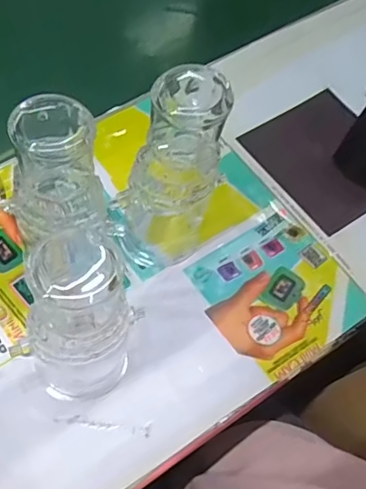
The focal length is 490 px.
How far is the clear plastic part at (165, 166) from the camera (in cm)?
39.9
